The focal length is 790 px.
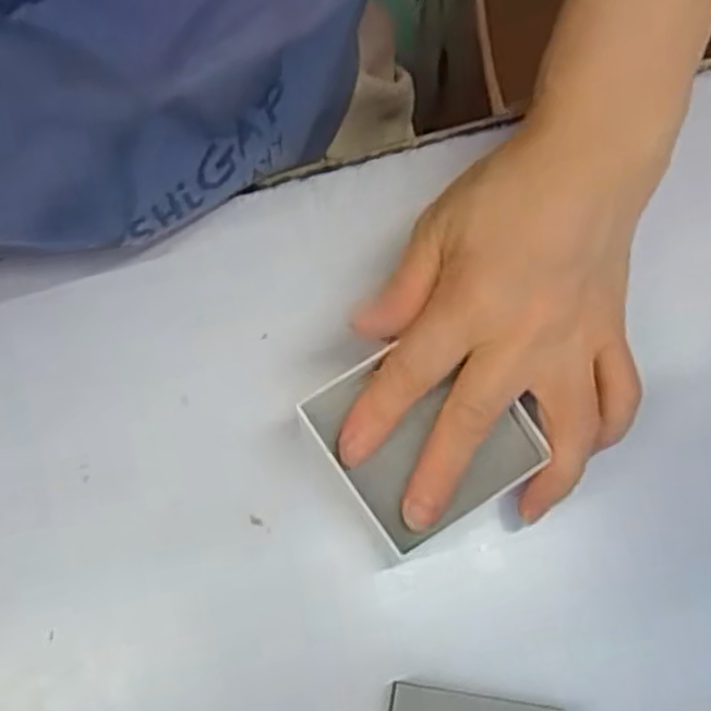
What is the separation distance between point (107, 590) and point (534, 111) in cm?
23.5

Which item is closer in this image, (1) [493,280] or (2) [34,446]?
(1) [493,280]

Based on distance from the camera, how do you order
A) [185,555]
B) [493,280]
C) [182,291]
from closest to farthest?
[493,280] < [185,555] < [182,291]

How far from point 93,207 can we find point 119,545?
0.409ft

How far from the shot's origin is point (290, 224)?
0.338m

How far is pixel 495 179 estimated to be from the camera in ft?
0.936

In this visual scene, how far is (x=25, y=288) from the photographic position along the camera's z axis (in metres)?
0.330

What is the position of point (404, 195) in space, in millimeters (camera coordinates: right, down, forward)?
(20, -64, 344)

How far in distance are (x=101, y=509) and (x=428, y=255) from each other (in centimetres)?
15.7

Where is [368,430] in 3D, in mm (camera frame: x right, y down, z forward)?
(4, 29, 290)

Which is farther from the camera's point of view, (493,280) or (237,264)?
(237,264)

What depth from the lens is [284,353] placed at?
0.323 m

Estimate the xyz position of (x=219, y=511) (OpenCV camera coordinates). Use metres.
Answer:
(-0.053, 0.062, 0.303)

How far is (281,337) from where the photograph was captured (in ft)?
1.066

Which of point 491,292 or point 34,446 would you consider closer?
point 491,292

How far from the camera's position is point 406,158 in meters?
0.350

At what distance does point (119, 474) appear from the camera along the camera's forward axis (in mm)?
308

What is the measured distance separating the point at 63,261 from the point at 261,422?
10.6cm

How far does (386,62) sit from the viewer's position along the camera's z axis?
0.502 metres

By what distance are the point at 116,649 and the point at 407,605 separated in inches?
4.40

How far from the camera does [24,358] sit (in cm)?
32.3

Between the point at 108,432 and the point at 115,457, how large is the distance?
1.1cm

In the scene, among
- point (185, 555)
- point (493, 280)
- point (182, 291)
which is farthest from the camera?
point (182, 291)
